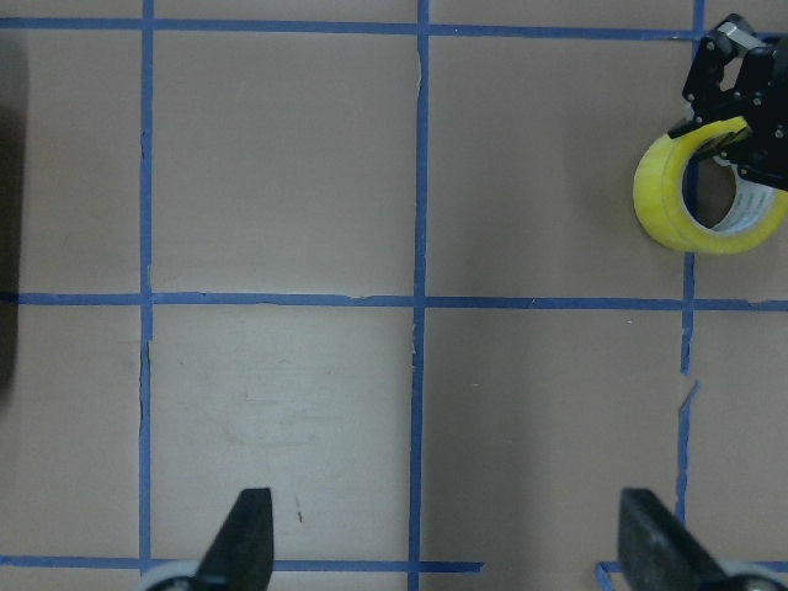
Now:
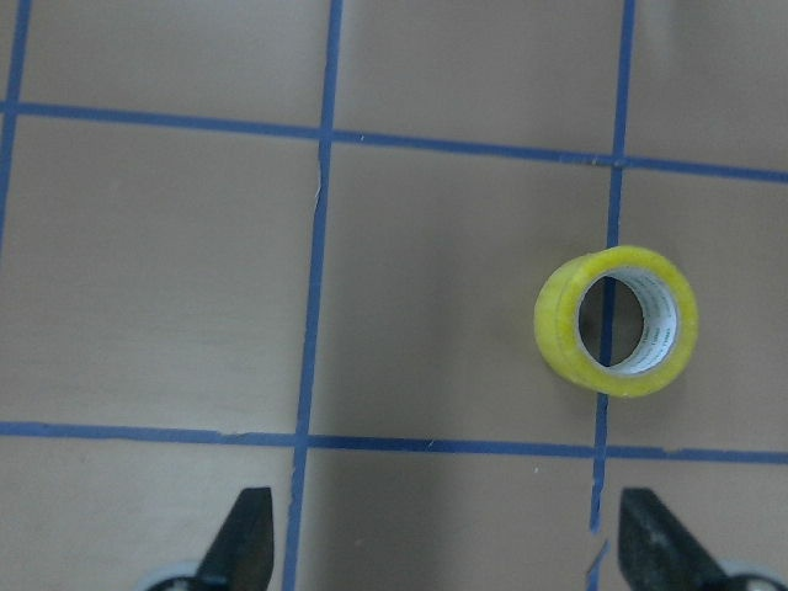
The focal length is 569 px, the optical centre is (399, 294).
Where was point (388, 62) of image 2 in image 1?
out of view
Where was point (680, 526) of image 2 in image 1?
on the gripper
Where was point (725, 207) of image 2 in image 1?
out of view
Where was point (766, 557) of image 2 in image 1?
out of view
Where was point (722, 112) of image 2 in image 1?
out of view
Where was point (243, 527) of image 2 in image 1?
on the gripper
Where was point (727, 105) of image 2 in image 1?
out of view
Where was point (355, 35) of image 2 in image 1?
out of view
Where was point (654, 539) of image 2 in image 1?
on the gripper
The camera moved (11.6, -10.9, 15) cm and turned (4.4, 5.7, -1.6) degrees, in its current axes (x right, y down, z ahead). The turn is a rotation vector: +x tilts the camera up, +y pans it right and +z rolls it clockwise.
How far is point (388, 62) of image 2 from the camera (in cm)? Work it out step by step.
In image 1: out of view, so can't triangulate
Depth by eye ≈ 38.7 cm
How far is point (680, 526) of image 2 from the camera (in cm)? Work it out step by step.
In image 1: it moves with the camera, so can't triangulate
Depth by eye ≈ 12.4 cm
